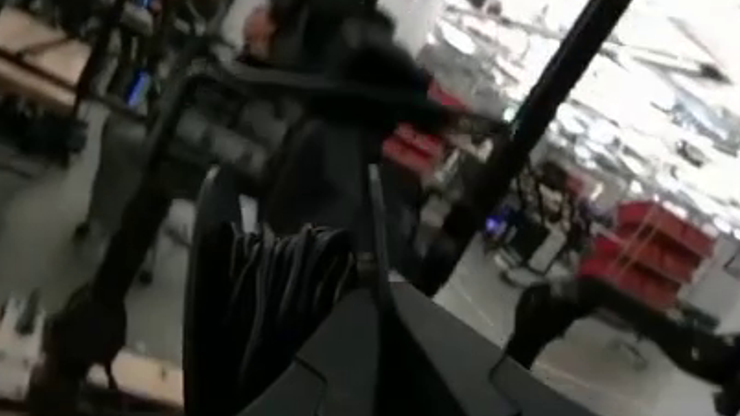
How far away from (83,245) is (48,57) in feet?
3.19

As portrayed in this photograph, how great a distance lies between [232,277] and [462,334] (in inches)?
2.23

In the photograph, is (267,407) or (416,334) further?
(416,334)

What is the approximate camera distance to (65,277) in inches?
95.51

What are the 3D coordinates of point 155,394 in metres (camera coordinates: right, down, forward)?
(-0.307, 0.267, 0.829)

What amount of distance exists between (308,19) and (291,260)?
264 mm

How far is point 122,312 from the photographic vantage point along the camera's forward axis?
704mm

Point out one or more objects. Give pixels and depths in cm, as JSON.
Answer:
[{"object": "reel", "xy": [260, 302], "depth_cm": 11.9}]

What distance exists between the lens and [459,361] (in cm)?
7.4

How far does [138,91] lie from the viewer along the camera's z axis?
2.64 meters

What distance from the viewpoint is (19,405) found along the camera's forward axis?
68.1 centimetres

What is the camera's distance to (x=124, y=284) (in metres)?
0.69

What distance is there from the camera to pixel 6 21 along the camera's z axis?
2198 millimetres

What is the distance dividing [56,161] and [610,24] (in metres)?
3.26

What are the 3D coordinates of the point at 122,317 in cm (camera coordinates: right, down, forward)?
(-30.3, 13.4, 70.7)

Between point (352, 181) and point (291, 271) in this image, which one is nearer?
point (291, 271)

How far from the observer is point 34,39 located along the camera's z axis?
220.2 centimetres

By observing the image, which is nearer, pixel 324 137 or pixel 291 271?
pixel 291 271
